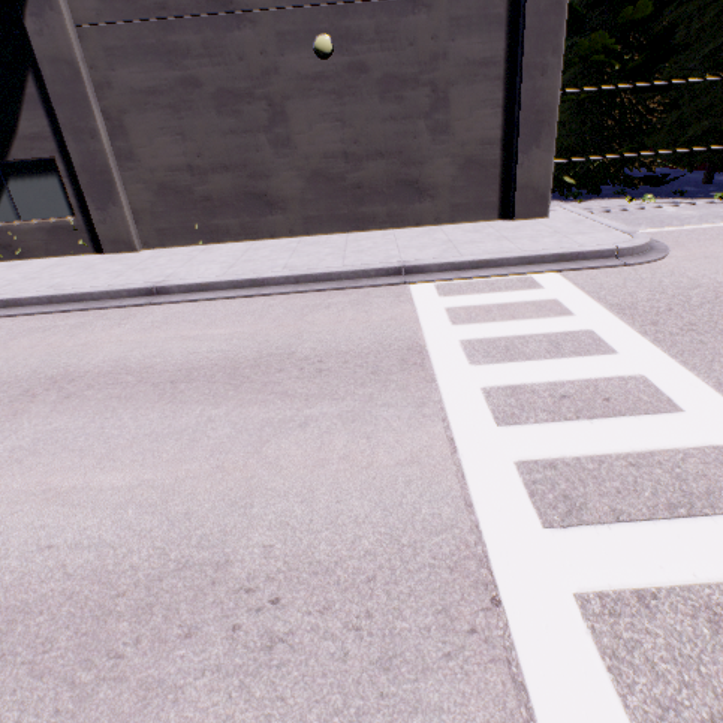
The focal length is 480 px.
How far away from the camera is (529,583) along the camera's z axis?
3042 mm

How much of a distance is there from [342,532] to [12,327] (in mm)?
8565

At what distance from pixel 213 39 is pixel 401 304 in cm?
817

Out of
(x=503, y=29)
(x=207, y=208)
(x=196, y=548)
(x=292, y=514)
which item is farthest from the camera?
(x=207, y=208)

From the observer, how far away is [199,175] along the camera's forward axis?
501 inches

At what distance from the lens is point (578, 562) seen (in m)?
3.15

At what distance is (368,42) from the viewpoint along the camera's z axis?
1150cm

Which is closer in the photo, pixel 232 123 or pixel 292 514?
pixel 292 514

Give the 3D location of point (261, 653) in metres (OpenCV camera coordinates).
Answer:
(-0.60, 1.76, 2.80)

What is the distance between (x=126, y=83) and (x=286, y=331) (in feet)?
28.1

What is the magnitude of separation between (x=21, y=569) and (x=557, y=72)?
13.5m

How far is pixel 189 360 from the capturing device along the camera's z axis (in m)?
6.98

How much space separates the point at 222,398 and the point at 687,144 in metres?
16.7

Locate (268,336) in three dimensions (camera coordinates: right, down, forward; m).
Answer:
(-1.44, -0.37, 7.56)

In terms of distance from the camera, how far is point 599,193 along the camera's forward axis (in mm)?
16501

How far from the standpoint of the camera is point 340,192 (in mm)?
12861

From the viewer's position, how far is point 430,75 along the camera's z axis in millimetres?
11743

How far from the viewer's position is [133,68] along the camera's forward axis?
1178cm

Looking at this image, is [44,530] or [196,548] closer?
[196,548]

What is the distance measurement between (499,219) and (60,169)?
11.4m

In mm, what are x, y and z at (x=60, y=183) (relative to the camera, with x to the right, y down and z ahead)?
(-7733, -4535, 12972)

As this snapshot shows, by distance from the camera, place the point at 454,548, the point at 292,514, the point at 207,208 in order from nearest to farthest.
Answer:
the point at 454,548, the point at 292,514, the point at 207,208

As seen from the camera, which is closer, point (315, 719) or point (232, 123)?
point (315, 719)
